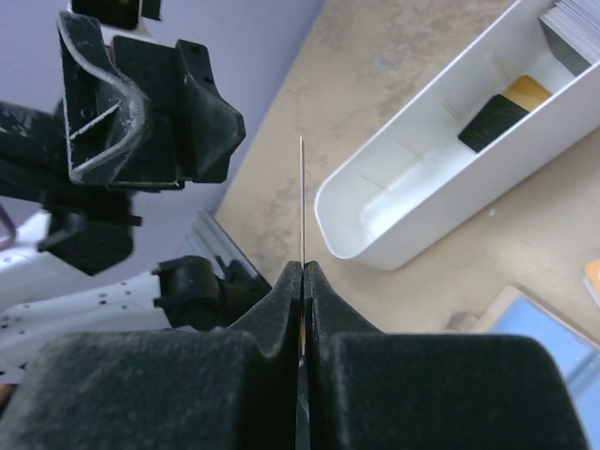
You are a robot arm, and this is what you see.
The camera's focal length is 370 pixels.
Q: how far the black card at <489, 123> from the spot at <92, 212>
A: 383 millimetres
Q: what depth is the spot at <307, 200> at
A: 549 millimetres
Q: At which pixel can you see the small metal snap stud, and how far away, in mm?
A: Small metal snap stud not visible
